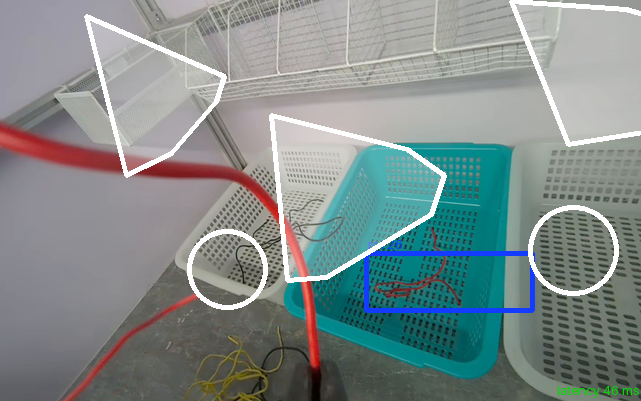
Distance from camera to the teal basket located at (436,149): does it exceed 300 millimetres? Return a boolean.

true

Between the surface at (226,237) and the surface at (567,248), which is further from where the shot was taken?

surface at (226,237)

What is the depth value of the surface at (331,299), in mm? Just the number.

492

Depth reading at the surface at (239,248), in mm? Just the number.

626

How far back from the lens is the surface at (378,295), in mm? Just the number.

491

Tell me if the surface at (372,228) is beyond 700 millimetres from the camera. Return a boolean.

false

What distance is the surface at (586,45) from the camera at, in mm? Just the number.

417

